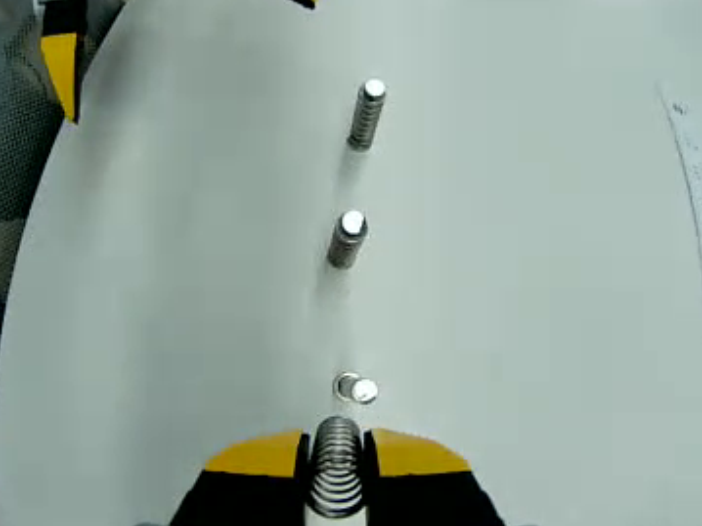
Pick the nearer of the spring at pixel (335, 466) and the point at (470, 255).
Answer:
The spring at pixel (335, 466).
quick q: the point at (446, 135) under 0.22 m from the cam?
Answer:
Nope.
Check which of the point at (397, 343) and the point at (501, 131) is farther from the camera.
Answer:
The point at (501, 131).
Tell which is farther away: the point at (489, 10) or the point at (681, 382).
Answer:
The point at (489, 10).
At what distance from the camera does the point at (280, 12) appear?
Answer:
0.300 m.
